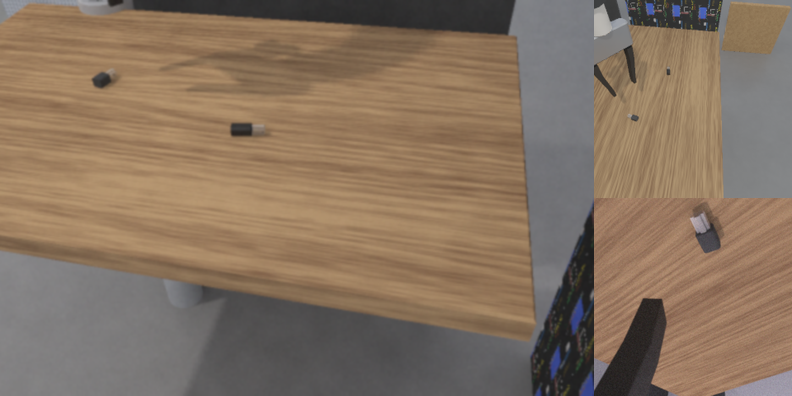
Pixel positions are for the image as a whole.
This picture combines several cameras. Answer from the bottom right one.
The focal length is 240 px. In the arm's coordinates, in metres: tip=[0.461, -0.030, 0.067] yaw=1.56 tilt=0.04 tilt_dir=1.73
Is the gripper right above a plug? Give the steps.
Plug: at (705, 232)
Going straight down, the gripper lands at: (724, 199)
Gap right in the picture ~ -0.015 m
Gap up in the picture ~ -0.022 m
Picture right, in the arm's axes = (cos(yaw), sin(yaw)) = (cos(1.56), sin(1.56)) = (0.011, 1.000)
Picture up, in the arm's axes = (-sin(yaw), cos(yaw)) = (-1.000, 0.011)
Move = gap right * picture right + gap up * picture up = -0.015 * (0.011, 1.000) + (-0.022) * (-1.000, 0.011) = (0.022, -0.015) m
New position = tip + move = (0.461, -0.030) + (0.022, -0.015) = (0.483, -0.045) m
Distance to move = sqrt(0.022**2 + (-0.015)**2) = 0.027 m
Lined up (within 0.02 m)? 0.027 >= 0.02, so no
